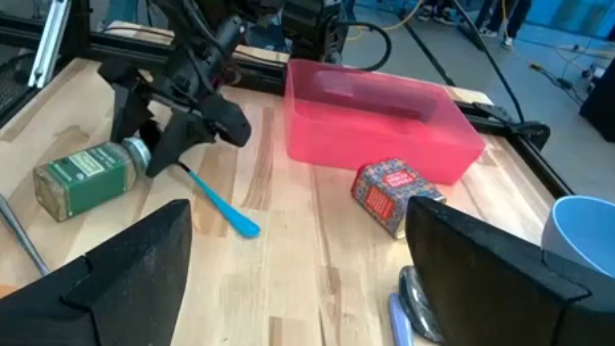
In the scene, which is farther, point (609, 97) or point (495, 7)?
point (495, 7)

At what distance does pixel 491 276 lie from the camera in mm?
84

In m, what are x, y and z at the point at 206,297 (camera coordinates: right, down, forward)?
(-0.085, 0.104, 0.361)

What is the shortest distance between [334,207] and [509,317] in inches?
16.53

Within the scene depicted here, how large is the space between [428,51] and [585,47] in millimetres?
2223

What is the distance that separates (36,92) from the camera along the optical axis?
52.6 cm

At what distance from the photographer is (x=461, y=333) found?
9.7 cm

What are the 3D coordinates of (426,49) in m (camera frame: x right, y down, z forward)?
(0.964, -1.014, 3.579)

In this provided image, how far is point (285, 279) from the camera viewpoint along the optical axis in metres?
0.399

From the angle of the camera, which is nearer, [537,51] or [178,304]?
[178,304]

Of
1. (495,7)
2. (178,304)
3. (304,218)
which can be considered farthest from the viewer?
(495,7)

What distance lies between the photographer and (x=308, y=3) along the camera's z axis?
600 mm

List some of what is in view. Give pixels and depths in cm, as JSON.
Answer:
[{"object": "green-lidded spice jar", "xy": [88, 175], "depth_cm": 37.3}, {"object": "wooden tabletop", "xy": [297, 259], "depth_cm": 42.4}]

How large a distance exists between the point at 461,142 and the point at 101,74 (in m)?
0.438

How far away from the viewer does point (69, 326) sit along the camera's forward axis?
0.052 m

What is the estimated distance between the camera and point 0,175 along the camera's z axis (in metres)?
0.400

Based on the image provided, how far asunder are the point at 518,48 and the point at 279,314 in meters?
4.920

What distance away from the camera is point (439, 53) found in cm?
376.8
